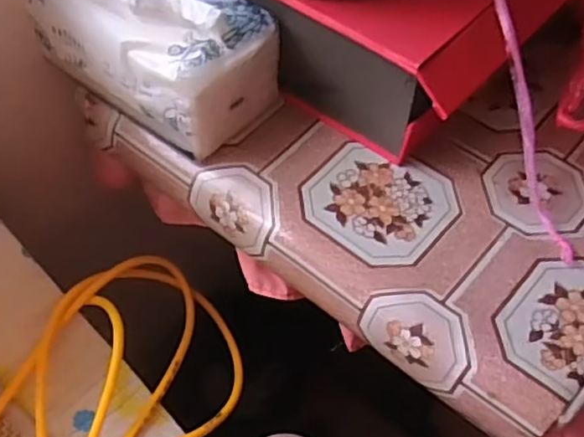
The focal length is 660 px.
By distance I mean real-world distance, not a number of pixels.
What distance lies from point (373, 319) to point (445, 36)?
0.589ft

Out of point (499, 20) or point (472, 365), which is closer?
point (472, 365)

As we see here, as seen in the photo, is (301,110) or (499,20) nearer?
(499,20)

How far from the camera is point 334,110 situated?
1.611ft

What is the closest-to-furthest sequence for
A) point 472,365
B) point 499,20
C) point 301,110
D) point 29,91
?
1. point 472,365
2. point 499,20
3. point 301,110
4. point 29,91

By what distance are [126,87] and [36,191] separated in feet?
0.834

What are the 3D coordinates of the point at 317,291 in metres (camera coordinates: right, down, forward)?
(0.016, 0.050, 0.442)

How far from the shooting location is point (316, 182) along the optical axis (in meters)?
0.465

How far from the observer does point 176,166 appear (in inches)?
18.92

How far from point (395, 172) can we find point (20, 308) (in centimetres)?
30.7

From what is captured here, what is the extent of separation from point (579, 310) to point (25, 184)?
506 millimetres

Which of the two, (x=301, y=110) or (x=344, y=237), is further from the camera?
(x=301, y=110)

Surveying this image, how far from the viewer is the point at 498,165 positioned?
1.554 ft

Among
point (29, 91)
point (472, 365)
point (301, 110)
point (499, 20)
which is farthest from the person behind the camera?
point (29, 91)

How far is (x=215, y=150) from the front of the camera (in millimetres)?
474

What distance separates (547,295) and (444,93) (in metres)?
0.139

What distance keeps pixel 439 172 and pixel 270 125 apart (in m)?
0.126

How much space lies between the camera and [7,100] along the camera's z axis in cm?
59.1

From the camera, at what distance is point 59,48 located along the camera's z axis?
19.40 inches

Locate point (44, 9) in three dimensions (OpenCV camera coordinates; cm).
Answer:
(-17.7, -14.8, 48.0)

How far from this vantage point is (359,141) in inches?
19.18

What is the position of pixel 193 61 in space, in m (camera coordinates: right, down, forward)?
(-0.063, -0.098, 0.426)

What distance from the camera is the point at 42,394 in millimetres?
492
